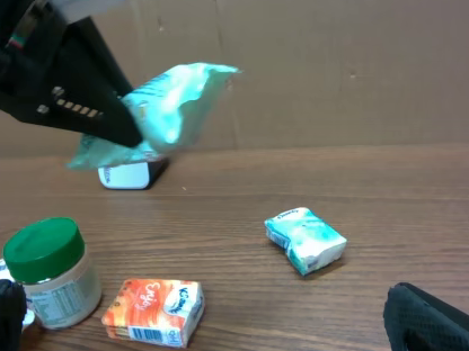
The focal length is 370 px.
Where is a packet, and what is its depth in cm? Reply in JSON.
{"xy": [311, 242], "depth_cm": 34.7}
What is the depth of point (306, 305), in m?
0.320
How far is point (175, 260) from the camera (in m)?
0.403
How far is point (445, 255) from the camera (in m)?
0.347
